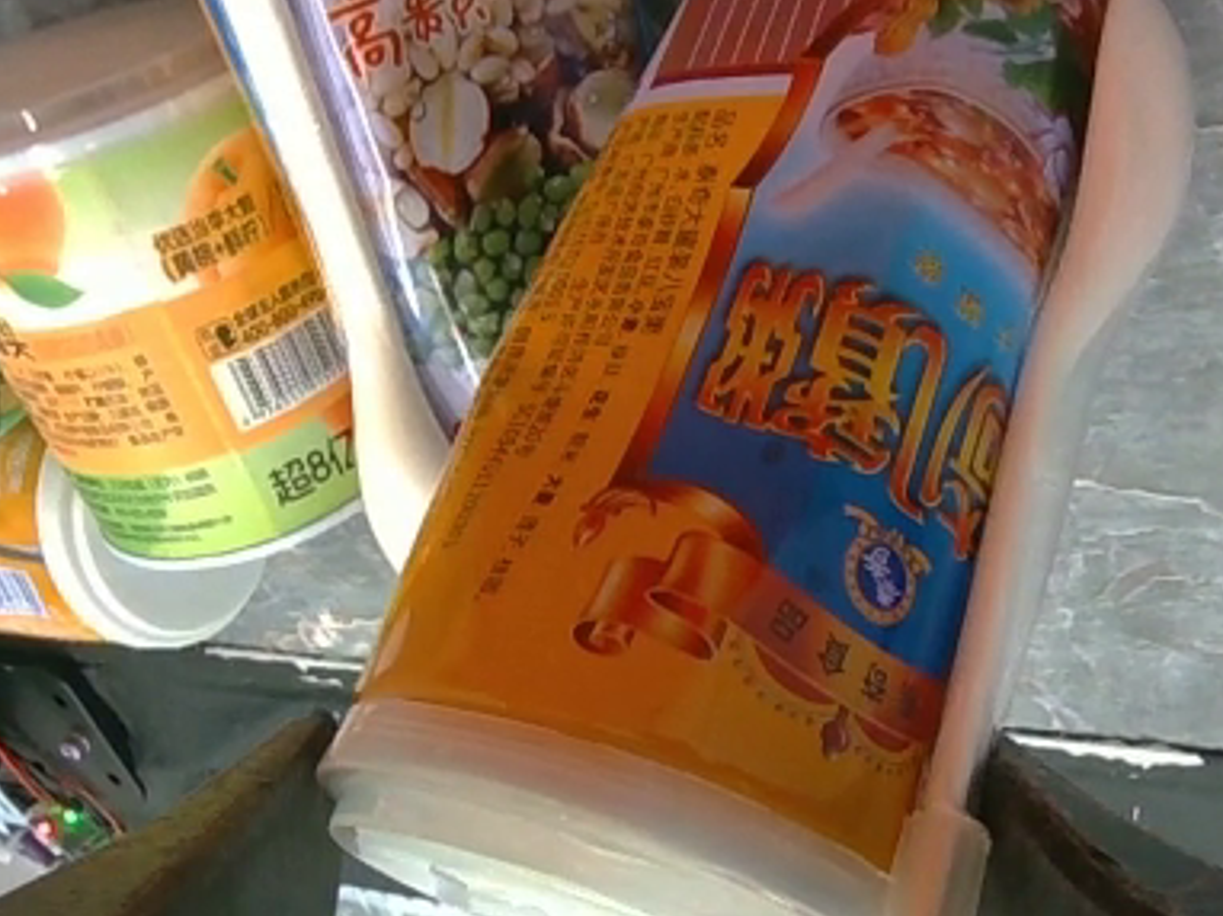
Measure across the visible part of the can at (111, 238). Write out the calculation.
Real size ≈ 9.9 cm
Edges: (14, 44), (267, 551)
Apparent size = √((267 - 14)² + (551 - 44)²) = 567 px
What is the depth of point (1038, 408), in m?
0.136
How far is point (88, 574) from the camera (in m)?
0.278
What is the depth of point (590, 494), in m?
0.119
